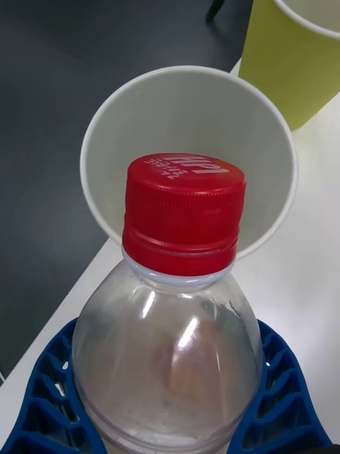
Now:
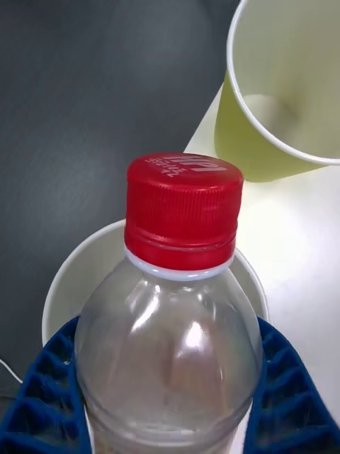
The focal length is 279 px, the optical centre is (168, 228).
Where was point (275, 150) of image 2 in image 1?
[300, 35]
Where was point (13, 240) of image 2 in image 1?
[24, 233]
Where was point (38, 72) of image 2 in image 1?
[72, 87]
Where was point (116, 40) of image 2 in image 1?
[144, 66]
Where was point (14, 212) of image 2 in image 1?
[30, 206]
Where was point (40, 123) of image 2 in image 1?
[67, 129]
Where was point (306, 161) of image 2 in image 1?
[327, 37]
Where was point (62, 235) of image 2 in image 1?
[74, 231]
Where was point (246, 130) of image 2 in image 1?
[274, 25]
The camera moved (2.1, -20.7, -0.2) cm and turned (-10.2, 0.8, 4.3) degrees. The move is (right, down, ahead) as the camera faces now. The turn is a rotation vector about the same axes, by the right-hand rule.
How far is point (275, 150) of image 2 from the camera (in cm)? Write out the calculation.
Same point in image 1: (300, 35)
Lens distortion: small
Corrected for the turn = (300, 35) rotated by (10.2, -0.8, -4.3) degrees = (297, -60)
Shift in y = -60 - 150 = -210 px
Pixels from centre = -60 - 228 = -288 px
Depth = (focal length × move down - pixels from centre × move ahead) / shift = (279 × (-20.7) - (-288) × (-0.2)) / (-210) = (-5775.3 - 57.6) / (-210) = -5832.9 / (-210) = 27.8 cm
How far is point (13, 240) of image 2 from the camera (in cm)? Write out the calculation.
Same point in image 1: (24, 233)
Lens distortion: small
Corrected for the turn = (24, 233) rotated by (10.2, -0.8, -4.3) degrees = (17, 194)
Shift in y = 194 - 240 = -46 px
Pixels from centre = 194 - 228 = -34 px
Depth = (focal length × move down - pixels from centre × move ahead) / shift = (279 × (-20.7) - (-34) × (-0.2)) / (-46) = (-5775.3 - 6.8) / (-46) = -5782.1 / (-46) = 125.7 cm
